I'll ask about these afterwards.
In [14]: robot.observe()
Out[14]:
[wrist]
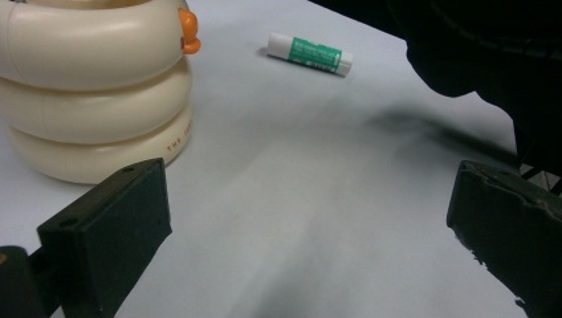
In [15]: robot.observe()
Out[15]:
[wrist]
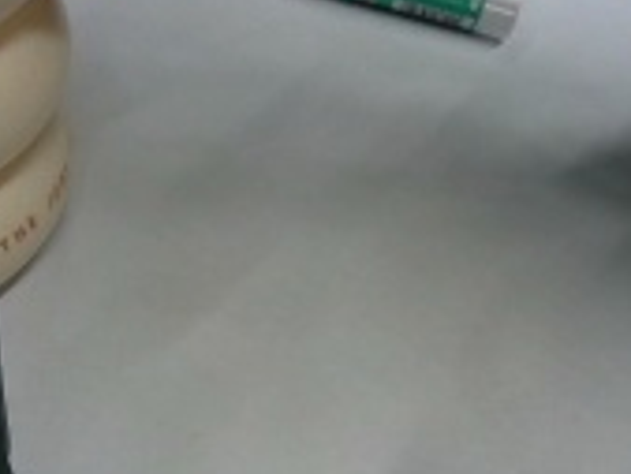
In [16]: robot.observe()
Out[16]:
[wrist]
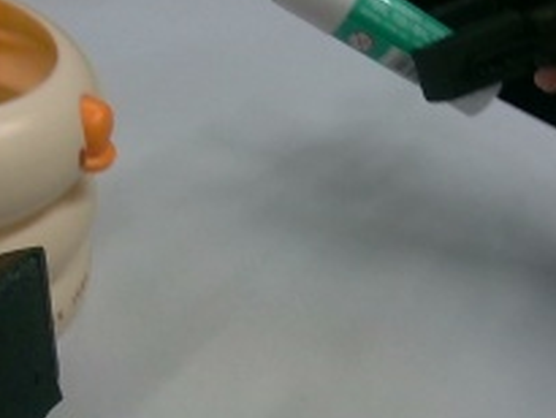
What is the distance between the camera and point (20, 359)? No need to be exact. 8 centimetres
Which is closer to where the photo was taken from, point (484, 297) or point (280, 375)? point (280, 375)
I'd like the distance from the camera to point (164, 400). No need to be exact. 21 centimetres
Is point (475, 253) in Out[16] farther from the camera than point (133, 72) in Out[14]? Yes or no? yes
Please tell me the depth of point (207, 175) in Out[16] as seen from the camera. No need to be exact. 32 centimetres
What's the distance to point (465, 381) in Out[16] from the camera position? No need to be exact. 25 centimetres
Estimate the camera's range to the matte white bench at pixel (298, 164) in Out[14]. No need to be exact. 22 centimetres
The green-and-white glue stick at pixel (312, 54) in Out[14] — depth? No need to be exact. 32 centimetres
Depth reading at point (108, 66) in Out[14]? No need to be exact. 12 centimetres
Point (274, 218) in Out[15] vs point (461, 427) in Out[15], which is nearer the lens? point (461, 427) in Out[15]
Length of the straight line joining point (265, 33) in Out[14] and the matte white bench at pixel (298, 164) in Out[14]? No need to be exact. 23 centimetres
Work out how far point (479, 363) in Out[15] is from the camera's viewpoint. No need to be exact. 21 centimetres
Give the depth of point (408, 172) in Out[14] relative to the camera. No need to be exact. 24 centimetres
